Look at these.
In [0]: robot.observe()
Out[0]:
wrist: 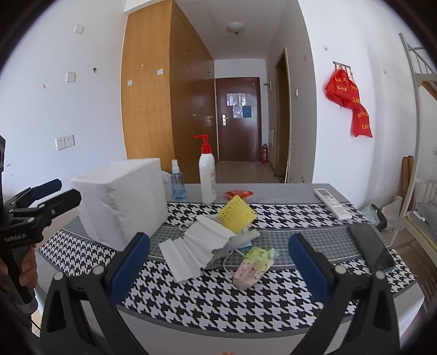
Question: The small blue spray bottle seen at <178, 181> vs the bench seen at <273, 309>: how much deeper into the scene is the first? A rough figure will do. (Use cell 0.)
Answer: About 0.33 metres

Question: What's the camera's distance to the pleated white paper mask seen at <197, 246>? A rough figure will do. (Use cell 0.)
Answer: About 0.30 metres

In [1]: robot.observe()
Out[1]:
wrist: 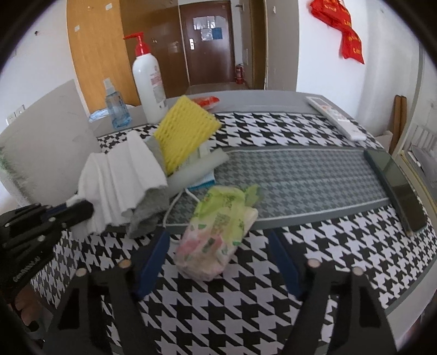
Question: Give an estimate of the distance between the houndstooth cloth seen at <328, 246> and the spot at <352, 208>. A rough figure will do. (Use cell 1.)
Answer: About 0.06 metres

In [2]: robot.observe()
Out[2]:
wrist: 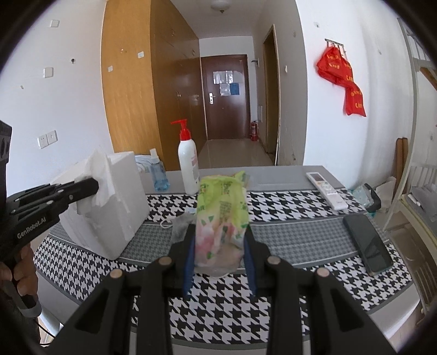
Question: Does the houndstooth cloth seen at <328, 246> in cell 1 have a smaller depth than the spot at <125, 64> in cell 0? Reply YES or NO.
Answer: YES

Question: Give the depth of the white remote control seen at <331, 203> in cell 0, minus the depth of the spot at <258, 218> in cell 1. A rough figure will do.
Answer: 0.25 metres

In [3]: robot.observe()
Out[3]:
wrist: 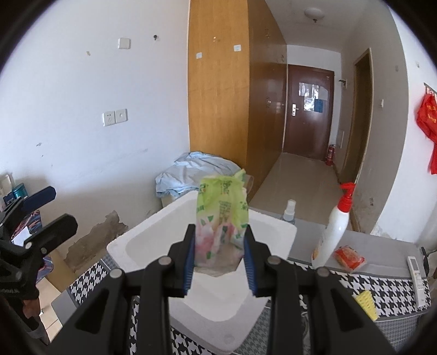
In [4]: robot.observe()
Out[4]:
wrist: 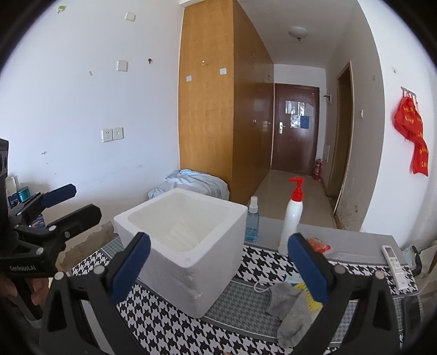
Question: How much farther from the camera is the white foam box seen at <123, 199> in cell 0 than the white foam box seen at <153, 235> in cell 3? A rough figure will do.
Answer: 0.06 metres

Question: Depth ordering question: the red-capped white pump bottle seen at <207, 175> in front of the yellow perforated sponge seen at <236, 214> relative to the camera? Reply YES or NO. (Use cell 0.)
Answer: NO

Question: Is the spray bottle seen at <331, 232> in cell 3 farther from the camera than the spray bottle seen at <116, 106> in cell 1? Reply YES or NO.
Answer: NO

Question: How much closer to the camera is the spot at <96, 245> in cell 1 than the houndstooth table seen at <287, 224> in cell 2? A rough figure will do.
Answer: 0.19 metres

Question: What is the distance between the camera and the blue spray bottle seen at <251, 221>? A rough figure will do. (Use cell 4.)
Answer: About 0.43 metres

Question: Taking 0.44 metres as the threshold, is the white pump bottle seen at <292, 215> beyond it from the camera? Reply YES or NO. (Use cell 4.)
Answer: NO

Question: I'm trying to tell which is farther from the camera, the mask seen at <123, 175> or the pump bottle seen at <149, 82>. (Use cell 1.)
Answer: The pump bottle

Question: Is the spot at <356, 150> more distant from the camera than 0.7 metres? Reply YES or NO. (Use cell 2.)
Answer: YES

